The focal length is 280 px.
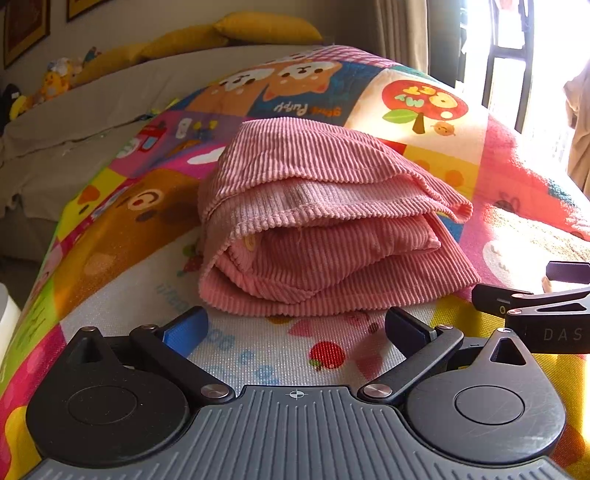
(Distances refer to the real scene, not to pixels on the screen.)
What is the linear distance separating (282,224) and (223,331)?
0.07 m

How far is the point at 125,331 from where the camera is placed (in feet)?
0.47

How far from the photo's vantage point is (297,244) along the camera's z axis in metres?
0.16

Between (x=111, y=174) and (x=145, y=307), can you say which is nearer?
(x=145, y=307)

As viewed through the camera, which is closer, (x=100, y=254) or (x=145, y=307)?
(x=145, y=307)

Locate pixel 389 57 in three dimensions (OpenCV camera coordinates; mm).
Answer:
(332, -652, 765)

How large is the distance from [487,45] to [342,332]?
363.1 centimetres

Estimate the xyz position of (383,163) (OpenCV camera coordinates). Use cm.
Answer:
(5.6, -5.1, 16.5)

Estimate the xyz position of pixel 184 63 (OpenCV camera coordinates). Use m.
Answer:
(-0.483, -0.785, 0.945)

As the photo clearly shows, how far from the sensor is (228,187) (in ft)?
0.51

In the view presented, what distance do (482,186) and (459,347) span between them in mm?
263

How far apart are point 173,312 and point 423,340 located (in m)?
0.14

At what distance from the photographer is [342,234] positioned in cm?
15.9

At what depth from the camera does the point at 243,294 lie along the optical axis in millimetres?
166

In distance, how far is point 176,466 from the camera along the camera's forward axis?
35 mm

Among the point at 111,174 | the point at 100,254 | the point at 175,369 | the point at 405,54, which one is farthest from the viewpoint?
the point at 405,54

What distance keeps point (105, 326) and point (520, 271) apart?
12.92 inches

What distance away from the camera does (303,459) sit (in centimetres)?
4.0

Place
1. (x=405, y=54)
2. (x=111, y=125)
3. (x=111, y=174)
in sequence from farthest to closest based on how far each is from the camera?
(x=111, y=125) → (x=405, y=54) → (x=111, y=174)

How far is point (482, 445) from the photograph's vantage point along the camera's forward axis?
35mm

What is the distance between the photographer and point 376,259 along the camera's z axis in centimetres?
16.0

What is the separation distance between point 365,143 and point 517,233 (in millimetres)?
194
